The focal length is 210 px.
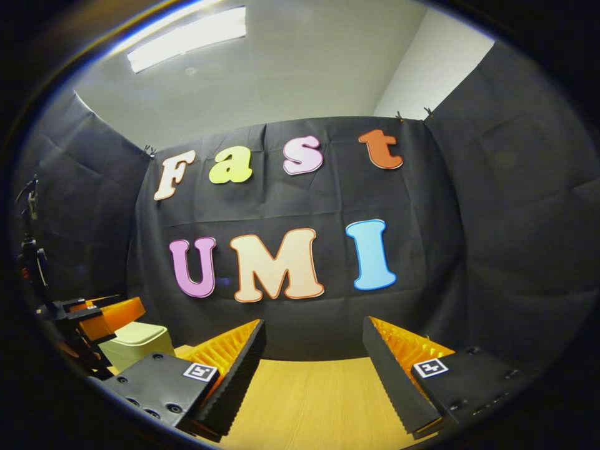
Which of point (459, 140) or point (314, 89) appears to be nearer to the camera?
point (459, 140)

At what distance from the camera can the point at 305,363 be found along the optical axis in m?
0.605

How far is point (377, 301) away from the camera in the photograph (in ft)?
2.111

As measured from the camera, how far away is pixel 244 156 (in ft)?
3.157

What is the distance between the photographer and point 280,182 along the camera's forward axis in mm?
892

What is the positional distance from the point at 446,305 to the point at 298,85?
269.8 cm

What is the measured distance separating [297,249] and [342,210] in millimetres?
255

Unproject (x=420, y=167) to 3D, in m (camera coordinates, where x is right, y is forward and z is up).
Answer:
(0.578, 0.801, 0.322)

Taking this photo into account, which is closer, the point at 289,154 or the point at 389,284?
the point at 389,284

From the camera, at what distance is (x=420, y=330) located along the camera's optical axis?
1.920 feet

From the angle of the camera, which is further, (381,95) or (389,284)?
(381,95)

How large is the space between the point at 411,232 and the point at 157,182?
1.419m

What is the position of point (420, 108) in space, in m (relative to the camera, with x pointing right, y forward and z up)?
(0.961, 1.130, 1.103)

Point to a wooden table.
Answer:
(314,400)

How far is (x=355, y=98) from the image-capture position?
2.114m

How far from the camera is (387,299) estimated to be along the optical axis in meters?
0.639

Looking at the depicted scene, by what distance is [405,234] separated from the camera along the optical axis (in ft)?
2.326

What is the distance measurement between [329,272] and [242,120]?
2731 mm
